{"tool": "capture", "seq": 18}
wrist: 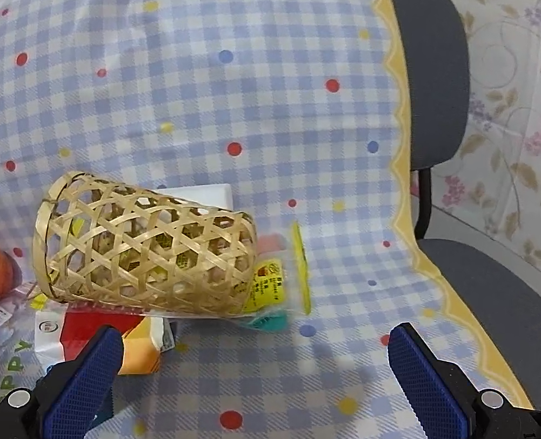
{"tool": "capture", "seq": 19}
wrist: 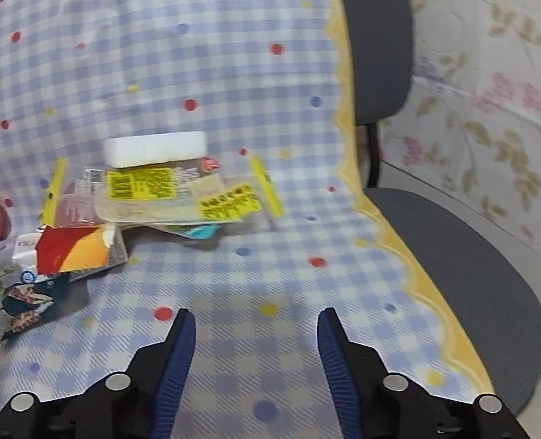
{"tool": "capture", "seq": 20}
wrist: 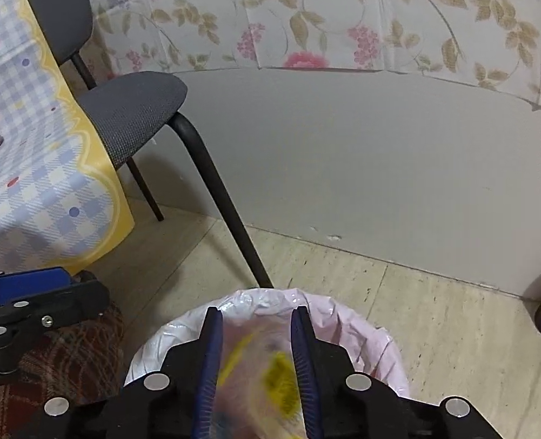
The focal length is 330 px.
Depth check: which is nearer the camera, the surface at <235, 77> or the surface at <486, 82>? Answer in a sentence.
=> In the depth comparison of the surface at <235, 77> and the surface at <486, 82>, the closer one is the surface at <486, 82>.
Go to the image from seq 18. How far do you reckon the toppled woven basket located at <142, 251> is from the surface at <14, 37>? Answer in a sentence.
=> The Euclidean distance from the toppled woven basket located at <142, 251> to the surface at <14, 37> measures 30.7 centimeters.
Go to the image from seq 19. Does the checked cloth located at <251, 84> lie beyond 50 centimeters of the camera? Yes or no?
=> no
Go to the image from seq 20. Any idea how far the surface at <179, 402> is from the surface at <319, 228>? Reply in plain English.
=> Straight-line distance, the surface at <179, 402> to the surface at <319, 228>: 67.8 centimeters.
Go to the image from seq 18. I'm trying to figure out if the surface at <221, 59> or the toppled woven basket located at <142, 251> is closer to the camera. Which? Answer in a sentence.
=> For the surface at <221, 59> versus the toppled woven basket located at <142, 251>, closer to the camera is the toppled woven basket located at <142, 251>.
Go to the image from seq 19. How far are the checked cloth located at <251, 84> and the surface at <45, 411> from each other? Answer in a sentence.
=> Between the checked cloth located at <251, 84> and the surface at <45, 411>, the distance is 40.1 centimeters.
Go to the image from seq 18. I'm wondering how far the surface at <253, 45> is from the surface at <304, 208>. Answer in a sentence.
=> The direct distance between the surface at <304, 208> and the surface at <253, 45> works out to 19.3 centimeters.
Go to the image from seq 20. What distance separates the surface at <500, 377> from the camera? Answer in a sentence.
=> Along the camera's viewing axis, the surface at <500, 377> is 45.6 centimeters out.
